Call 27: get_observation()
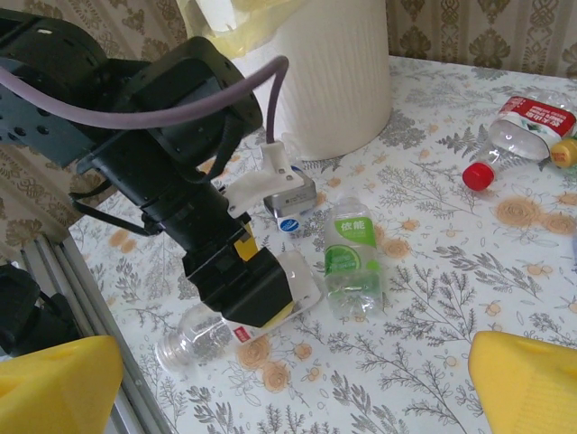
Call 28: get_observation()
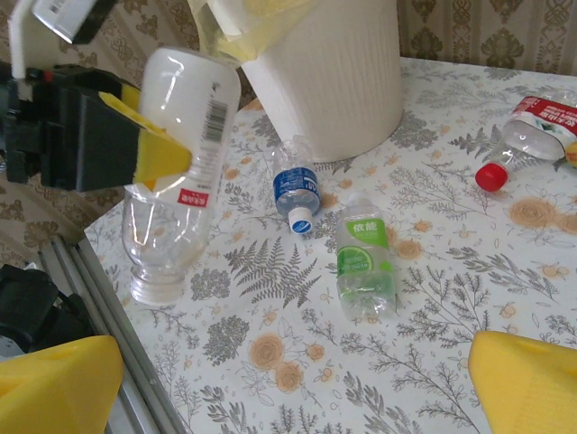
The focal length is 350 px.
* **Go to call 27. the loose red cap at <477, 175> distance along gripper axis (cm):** 31.9
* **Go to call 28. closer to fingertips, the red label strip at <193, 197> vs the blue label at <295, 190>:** red label strip
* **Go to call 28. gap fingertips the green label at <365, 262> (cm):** 27.8
